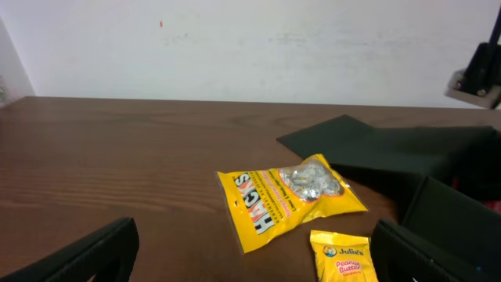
The yellow bag at 277,197 sits 8.3 in from the gripper's fingertips.
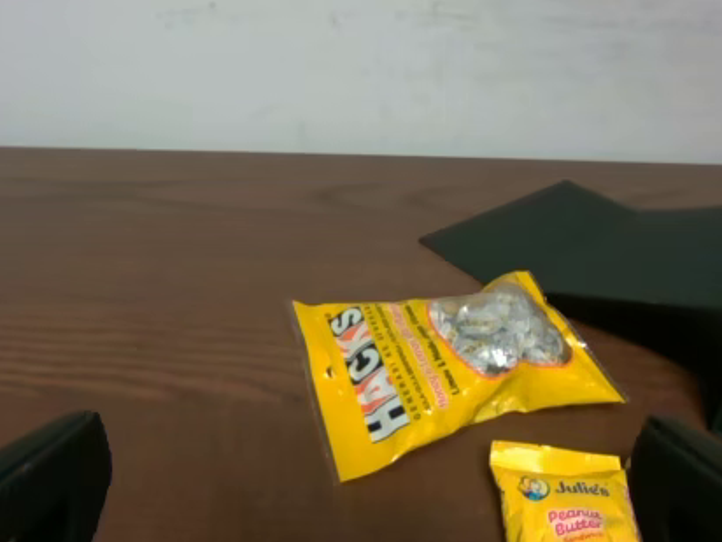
The crinkled yellow packet at 424,363 sits 8.3 in from the gripper's fingertips.
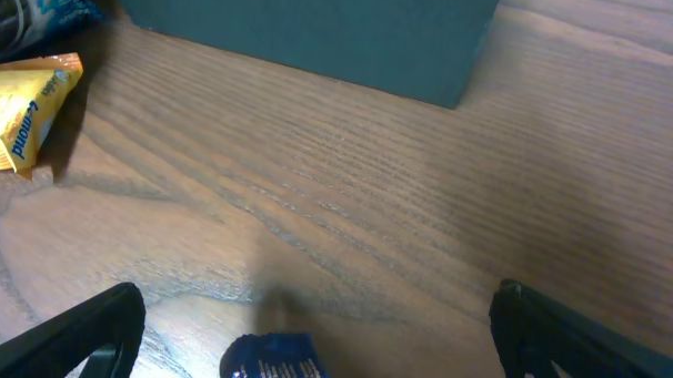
The small blue packet at 274,355 sits 1.4 in from the gripper's fingertips.
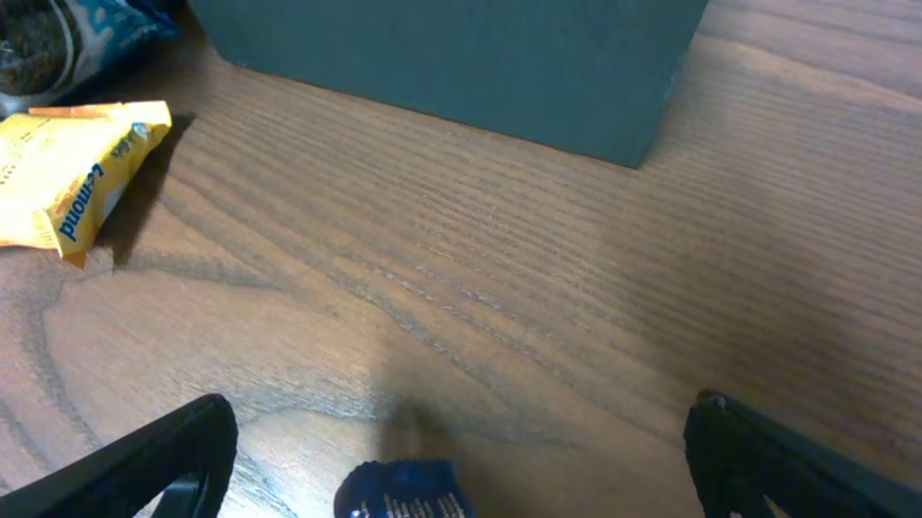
The small yellow packet at 75,150 sits 7.1 in from the gripper's fingertips.
